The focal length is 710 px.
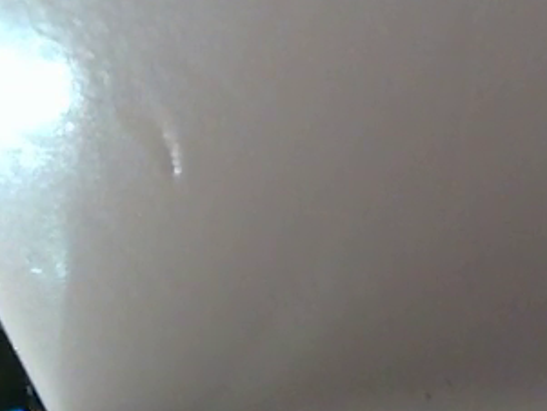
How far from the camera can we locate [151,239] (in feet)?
0.221

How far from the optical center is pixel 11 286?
0.242 feet

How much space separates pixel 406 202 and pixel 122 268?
2.8 centimetres

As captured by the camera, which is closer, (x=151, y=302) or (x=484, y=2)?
(x=484, y=2)

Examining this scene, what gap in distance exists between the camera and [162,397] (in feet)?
0.251

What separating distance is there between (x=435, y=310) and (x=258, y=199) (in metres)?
0.019

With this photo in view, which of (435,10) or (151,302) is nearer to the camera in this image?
(435,10)

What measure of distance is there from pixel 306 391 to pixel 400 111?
0.105 ft

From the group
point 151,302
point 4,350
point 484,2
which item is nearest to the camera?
point 484,2

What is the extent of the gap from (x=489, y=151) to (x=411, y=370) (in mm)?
24

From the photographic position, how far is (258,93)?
0.190ft

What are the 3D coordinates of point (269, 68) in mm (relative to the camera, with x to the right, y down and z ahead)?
(0, -11, 57)

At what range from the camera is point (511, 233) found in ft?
0.191

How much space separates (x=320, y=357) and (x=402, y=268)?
0.014 m

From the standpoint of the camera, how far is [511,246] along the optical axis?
0.193ft

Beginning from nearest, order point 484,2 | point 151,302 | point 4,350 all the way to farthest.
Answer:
point 484,2
point 151,302
point 4,350

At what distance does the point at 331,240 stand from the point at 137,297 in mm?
21

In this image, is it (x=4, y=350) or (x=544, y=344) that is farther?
(x=4, y=350)

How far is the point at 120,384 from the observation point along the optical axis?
0.077 metres

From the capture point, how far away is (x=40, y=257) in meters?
0.071

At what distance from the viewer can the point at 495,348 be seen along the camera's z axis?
0.064m

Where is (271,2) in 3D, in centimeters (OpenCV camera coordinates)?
(0.0, -1.5, 5.4)

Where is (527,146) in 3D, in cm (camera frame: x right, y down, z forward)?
(2.0, -0.5, 5.4)
